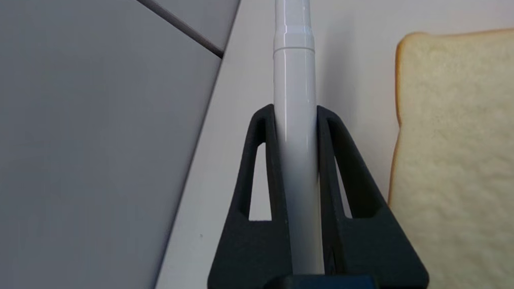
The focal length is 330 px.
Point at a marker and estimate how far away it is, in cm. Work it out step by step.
Location: (294, 49)
Edge pixels: (275, 121), (315, 119)
Size in pixels = sqrt((315 - 275)^2 + (121 - 119)^2) = 40 px
Physical size: about 1.5 cm
Distance = focal length * physical size / size in pixels = 330 * 1.5 / 40 = 12.4 cm
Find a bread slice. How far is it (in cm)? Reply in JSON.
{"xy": [492, 180], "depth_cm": 11.2}
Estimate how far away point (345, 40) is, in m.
0.182
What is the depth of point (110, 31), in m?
0.163
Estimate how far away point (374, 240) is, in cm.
7.8
